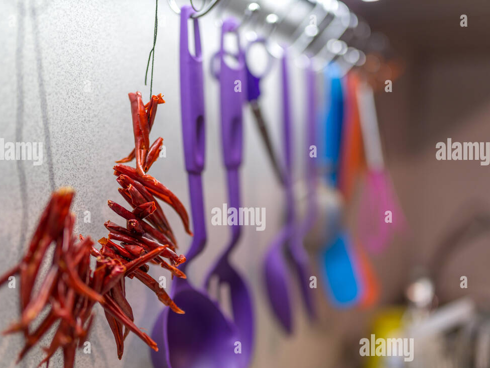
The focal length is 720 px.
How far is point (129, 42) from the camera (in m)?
0.480
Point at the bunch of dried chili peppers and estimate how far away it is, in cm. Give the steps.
Position in the image: (110, 257)
Edges: (40, 364), (162, 100)
Apparent size = sqrt((162 - 40)^2 + (364 - 100)^2) = 291 px
True size: about 16.4 cm
Distance = focal length * true size / apparent size = 720 * 16.4 / 291 = 40.6 cm
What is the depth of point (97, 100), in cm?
46.2
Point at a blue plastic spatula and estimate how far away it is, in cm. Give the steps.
Position in the image: (338, 235)
Edges: (332, 65), (342, 306)
Apparent size = sqrt((342 - 332)^2 + (306 - 65)^2) = 241 px
True size: about 28.0 cm
Distance = focal length * true size / apparent size = 720 * 28.0 / 241 = 83.7 cm
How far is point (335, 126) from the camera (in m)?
0.815
